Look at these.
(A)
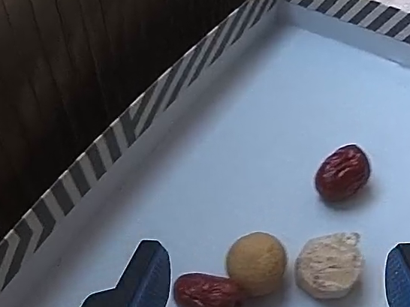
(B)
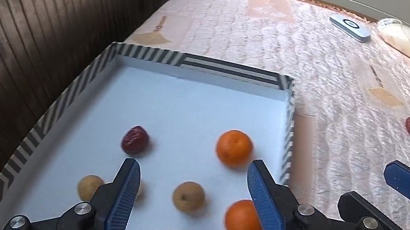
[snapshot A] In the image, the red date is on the right.
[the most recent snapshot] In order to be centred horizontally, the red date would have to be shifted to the right.
